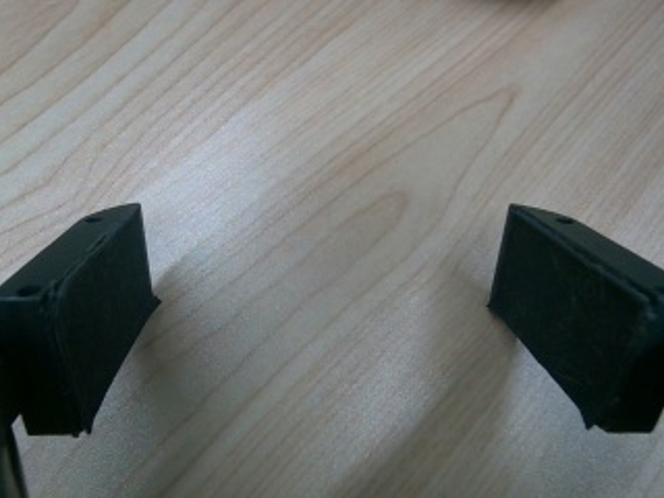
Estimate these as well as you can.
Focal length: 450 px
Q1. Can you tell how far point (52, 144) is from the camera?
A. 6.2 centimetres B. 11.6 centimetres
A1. B. 11.6 centimetres

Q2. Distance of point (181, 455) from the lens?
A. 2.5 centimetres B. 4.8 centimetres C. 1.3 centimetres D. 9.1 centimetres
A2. D. 9.1 centimetres

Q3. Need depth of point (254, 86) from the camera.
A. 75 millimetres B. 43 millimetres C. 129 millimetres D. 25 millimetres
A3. C. 129 millimetres

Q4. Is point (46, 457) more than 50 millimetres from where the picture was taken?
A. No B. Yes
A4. B. Yes

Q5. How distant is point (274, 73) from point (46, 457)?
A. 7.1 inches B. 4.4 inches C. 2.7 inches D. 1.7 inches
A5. B. 4.4 inches

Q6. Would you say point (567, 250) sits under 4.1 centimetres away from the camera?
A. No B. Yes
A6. A. No

